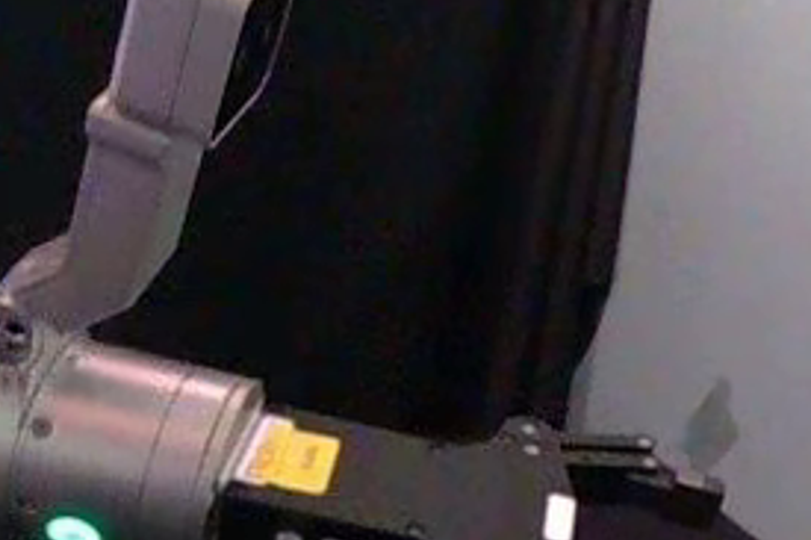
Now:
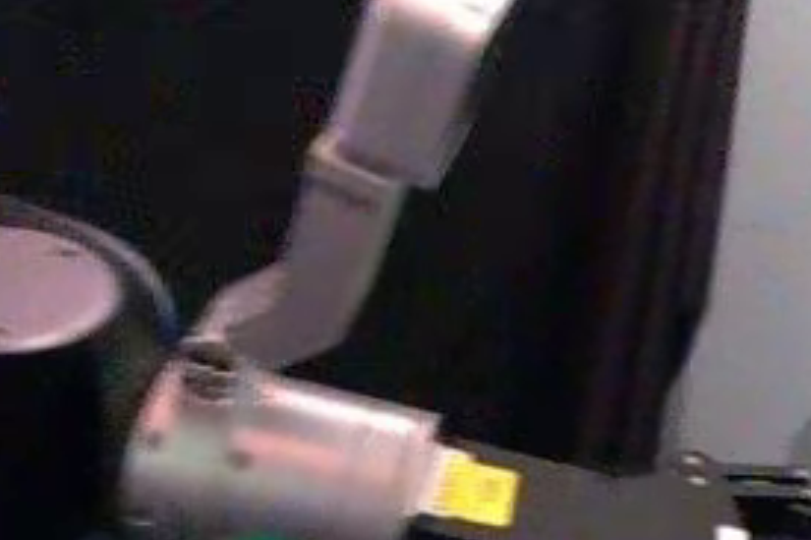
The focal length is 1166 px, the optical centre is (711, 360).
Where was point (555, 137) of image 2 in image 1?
[458, 111]
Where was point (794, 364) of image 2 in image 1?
[694, 341]
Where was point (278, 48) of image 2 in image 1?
hidden
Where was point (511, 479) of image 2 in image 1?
[332, 446]
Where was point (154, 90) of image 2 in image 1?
[34, 58]
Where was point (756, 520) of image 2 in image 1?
[588, 489]
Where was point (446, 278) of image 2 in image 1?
[346, 255]
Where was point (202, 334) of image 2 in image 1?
out of view
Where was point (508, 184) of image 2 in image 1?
[409, 159]
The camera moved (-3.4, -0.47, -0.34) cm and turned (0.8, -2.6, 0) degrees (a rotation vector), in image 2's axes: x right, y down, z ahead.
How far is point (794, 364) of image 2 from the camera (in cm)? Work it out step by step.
Same point in image 1: (694, 341)
Lens distortion: small
Without the rotation = (694, 341) rotated by (-0.8, 2.6, 0) degrees = (747, 357)
Parallax in x = 747 - 794 = -47 px
Pixels from centre = 747 - 711 = 36 px
Depth = (focal length * move right - pixels from centre * move ahead) / parallax = (1166 * (-3.4) - 36 * (-0.34)) / (-47) = (-3964.4 - (-12.24)) / (-47) = -3952.16 / (-47) = 84.1 cm
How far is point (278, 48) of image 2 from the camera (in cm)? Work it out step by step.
Same point in image 1: hidden, so can't triangulate
Estimated depth ≈ 84.9 cm
